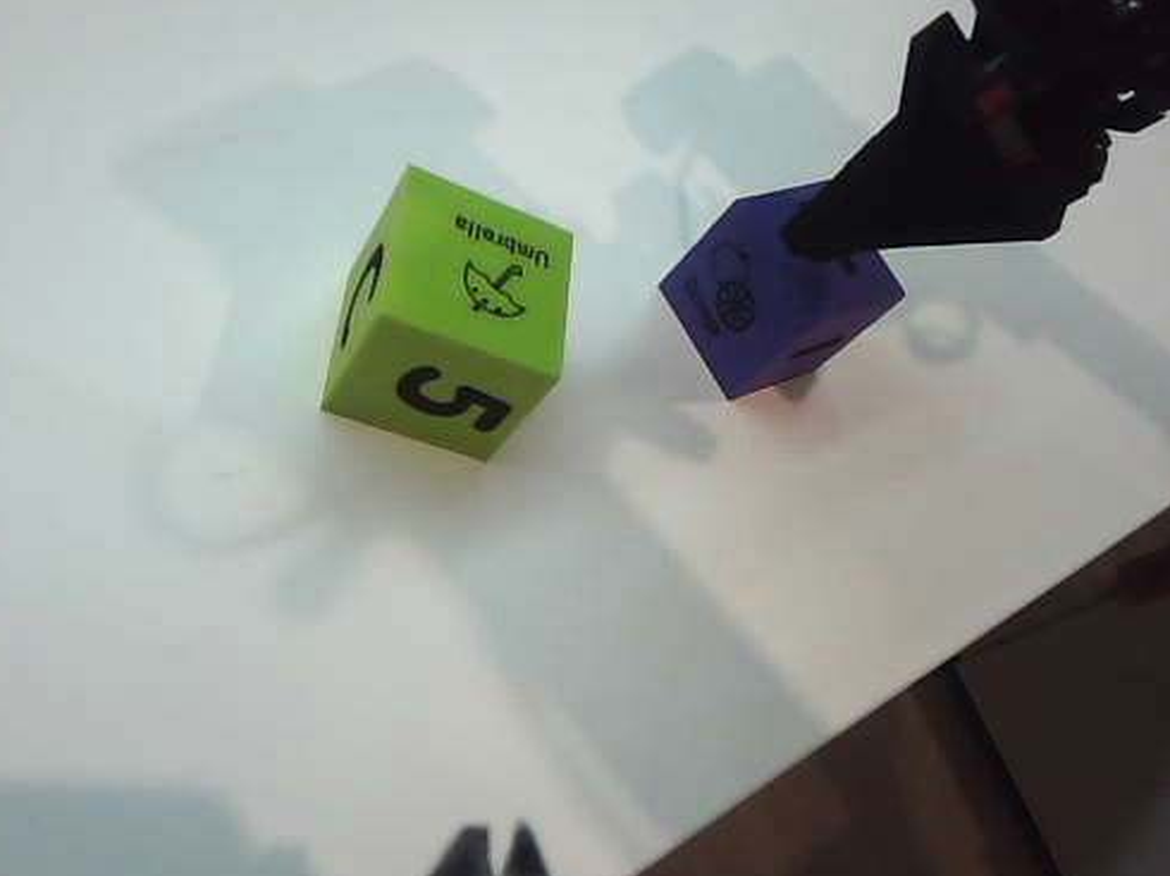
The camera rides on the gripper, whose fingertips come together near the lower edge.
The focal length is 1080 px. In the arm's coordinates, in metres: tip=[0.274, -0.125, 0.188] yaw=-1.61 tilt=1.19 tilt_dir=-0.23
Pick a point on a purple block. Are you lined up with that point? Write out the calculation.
Purple block: at (765, 313)
Going straight down, the gripper lands: below the image
Gap right in the image ≈ 0.123 m
Gap up in the image ≈ 0.218 m
Image right, in the arm's axes = (cos(yaw), sin(yaw)) = (cos(-1.61), sin(-1.61)) = (-0.039, -0.999)
Image up, in the arm's axes = (-sin(yaw), cos(yaw)) = (0.999, -0.039)
Move = gap right × image right + gap up × image up = 0.123 × (-0.039, -0.999) + 0.218 × (0.999, -0.039) = (0.213, -0.131) m
Target = tip + move = (0.274, -0.125) + (0.213, -0.131) = (0.487, -0.256) m
Distance to move = √(0.213² + (-0.131)²) = 0.250 m
Lined up (within 0.02 m)? 0.250 ≥ 0.02, so no
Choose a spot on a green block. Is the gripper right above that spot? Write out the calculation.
Green block: at (452, 316)
Going straight down, the gripper lands: below the image
Gap right in the image ≈ 0.014 m
Gap up in the image ≈ 0.156 m
Image right, in the arm's axes = (cos(yaw), sin(yaw)) = (cos(-1.61), sin(-1.61)) = (-0.039, -0.999)
Image up, in the arm's axes = (-sin(yaw), cos(yaw)) = (0.999, -0.039)
Move = gap right × image right + gap up × image up = 0.014 × (-0.039, -0.999) + 0.156 × (0.999, -0.039) = (0.155, -0.020) m
Target = tip + move = (0.274, -0.125) + (0.155, -0.020) = (0.429, -0.145) m
Distance to move = √(0.155² + (-0.020)²) = 0.156 m
Lined up (within 0.02 m)? 0.156 ≥ 0.02, so no
